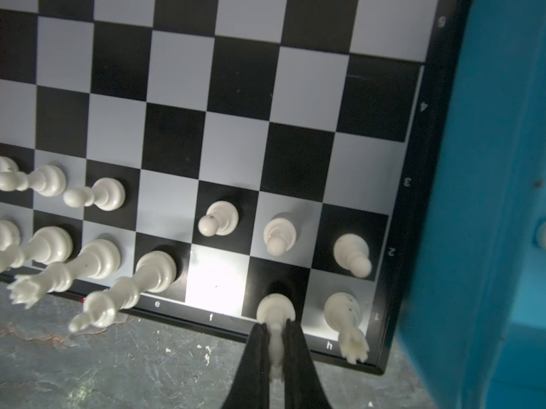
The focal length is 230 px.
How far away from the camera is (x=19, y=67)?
0.402ft

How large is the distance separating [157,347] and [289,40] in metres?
0.184

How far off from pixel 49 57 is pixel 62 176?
5.8 centimetres

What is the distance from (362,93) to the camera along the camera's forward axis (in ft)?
0.340

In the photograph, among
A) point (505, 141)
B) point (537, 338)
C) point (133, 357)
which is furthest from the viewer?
point (133, 357)

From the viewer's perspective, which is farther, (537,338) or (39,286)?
(537,338)

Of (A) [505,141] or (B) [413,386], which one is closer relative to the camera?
(A) [505,141]

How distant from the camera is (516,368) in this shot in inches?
4.82

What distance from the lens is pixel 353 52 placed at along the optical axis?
0.336 feet

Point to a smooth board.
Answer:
(182, 89)

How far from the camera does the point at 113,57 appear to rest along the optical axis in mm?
116

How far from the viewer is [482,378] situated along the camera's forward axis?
0.230 feet

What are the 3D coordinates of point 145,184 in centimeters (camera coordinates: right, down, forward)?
(-6.7, -1.0, 12.0)

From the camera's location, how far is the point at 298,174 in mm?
111

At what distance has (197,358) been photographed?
0.483 feet

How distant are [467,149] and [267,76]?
8.8 centimetres

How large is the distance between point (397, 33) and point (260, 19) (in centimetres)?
6.1

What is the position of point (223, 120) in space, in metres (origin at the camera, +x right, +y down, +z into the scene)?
(-0.024, -0.038, 0.112)
